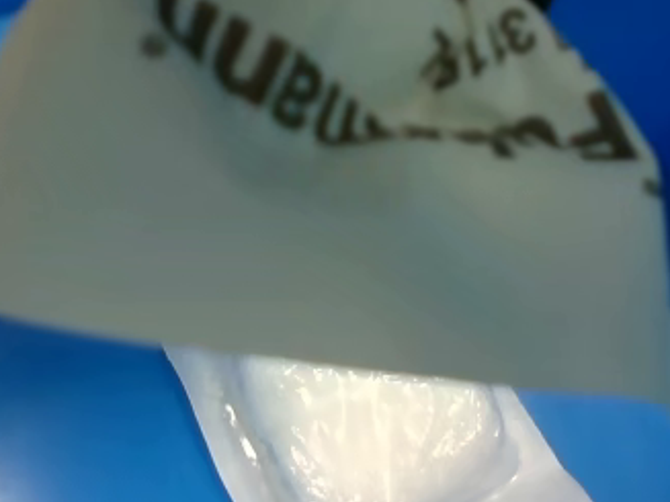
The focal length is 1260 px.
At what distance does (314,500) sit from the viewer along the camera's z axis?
275 millimetres

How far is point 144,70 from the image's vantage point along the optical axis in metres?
0.09

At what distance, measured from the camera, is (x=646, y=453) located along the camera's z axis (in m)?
0.31

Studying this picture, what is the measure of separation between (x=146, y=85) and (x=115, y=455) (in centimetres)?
22.2

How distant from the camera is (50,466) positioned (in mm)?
295

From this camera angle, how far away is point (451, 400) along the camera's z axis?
0.924ft

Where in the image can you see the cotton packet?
(310, 177)

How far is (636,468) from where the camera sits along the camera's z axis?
12.11 inches

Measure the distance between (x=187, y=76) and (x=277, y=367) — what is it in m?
0.20

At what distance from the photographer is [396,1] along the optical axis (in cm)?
9.1

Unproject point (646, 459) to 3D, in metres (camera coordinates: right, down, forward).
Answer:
(0.074, 0.049, 0.308)

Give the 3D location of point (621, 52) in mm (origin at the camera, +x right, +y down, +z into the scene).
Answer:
(61, -42, 269)

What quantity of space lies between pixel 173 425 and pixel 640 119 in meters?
0.13

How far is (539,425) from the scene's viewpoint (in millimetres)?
308

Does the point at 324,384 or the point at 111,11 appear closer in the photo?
the point at 111,11

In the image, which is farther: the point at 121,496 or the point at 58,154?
the point at 121,496

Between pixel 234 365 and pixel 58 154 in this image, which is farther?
pixel 234 365

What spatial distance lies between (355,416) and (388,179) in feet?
0.63
